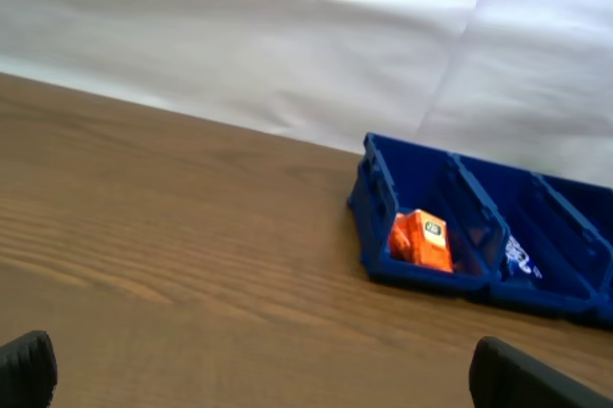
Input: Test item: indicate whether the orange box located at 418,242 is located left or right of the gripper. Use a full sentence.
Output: From the hand's current position, the orange box located at 418,242 is to the right.
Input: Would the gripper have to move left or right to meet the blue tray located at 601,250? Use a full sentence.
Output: Relative to the gripper, the blue tray located at 601,250 is on the right.
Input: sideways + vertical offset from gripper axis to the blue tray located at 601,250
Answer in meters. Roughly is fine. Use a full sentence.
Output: To center the blue tray located at 601,250 on the tool axis, the gripper moves 0.28 m right and 0.13 m down.
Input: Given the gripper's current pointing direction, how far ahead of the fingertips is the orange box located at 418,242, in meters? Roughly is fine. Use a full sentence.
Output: The axial distance from the jaws to the orange box located at 418,242 is 0.27 m.
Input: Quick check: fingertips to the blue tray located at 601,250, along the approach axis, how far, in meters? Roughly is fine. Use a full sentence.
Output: For the fingertips to be even with the blue tray located at 601,250, the arm must advance 0.26 m.
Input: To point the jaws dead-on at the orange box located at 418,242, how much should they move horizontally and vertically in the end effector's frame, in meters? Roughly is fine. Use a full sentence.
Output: The in-plane displacement from the gripper axis to the orange box located at 418,242 amounts to 0.13 m right and 0.13 m down.
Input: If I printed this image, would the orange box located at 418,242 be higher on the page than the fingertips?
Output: Yes.
